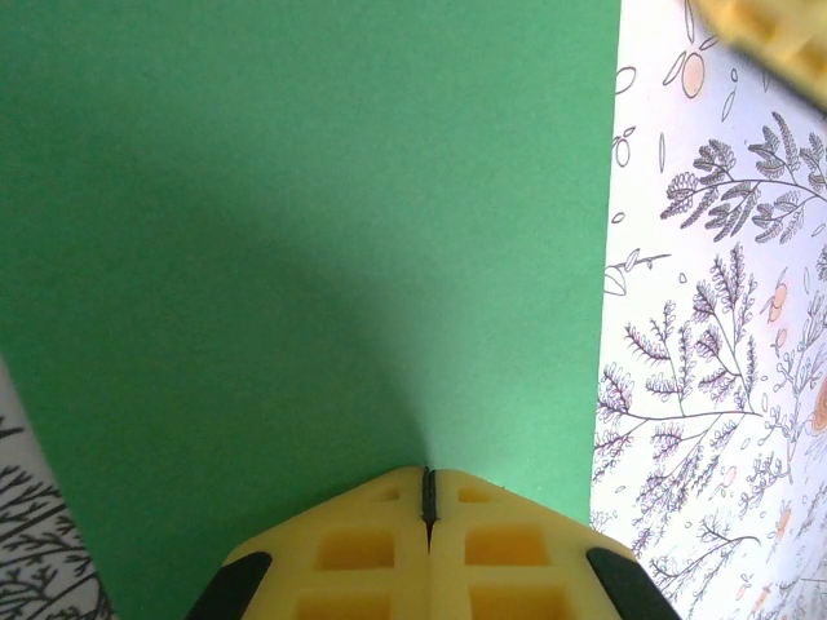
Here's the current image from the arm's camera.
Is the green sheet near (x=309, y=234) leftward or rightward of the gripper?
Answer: left
